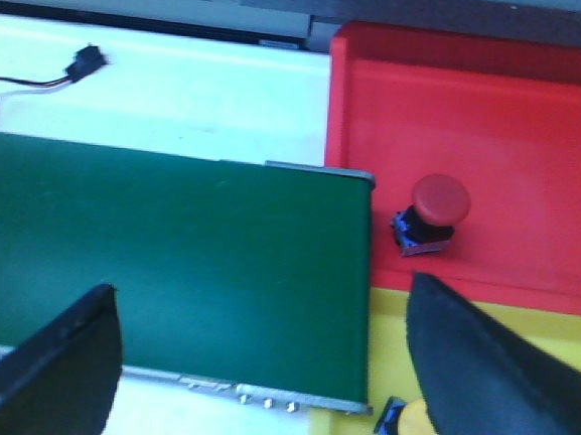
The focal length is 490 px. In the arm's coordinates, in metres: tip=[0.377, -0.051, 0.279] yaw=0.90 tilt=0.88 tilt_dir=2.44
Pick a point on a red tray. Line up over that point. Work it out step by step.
Red tray: pixel (484, 112)
Where the gripper would land: (258, 417)
Gap right in the image ≈ 0.210 m
Gap up in the image ≈ 0.250 m
Image right, in the arm's axes = (cos(yaw), sin(yaw)) = (cos(0.90), sin(0.90)) = (0.622, 0.783)
Image up, in the arm's axes = (-sin(yaw), cos(yaw)) = (-0.783, 0.622)
Move = gap right * image right + gap up * image up = 0.210 * (0.622, 0.783) + 0.250 * (-0.783, 0.622) = (-0.065, 0.320) m
New position = tip + move = (0.377, -0.051) + (-0.065, 0.320) = (0.312, 0.269) m
Distance to move = sqrt((-0.065)^2 + 0.320^2) = 0.327 m
Lined up before moving (within 0.02 m)? 0.327 >= 0.02, so no
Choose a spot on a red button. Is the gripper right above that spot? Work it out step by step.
Red button: pixel (439, 197)
Where the gripper would land: (258, 417)
Gap right in the image ≈ 0.122 m
Gap up in the image ≈ 0.125 m
Image right, in the arm's axes = (cos(yaw), sin(yaw)) = (cos(0.90), sin(0.90)) = (0.622, 0.783)
Image up, in the arm's axes = (-sin(yaw), cos(yaw)) = (-0.783, 0.622)
Move = gap right * image right + gap up * image up = 0.122 * (0.622, 0.783) + 0.125 * (-0.783, 0.622) = (-0.022, 0.173) m
New position = tip + move = (0.377, -0.051) + (-0.022, 0.173) = (0.355, 0.122) m
Distance to move = sqrt((-0.022)^2 + 0.173^2) = 0.174 m
Lined up (within 0.02 m)? 0.174 >= 0.02, so no
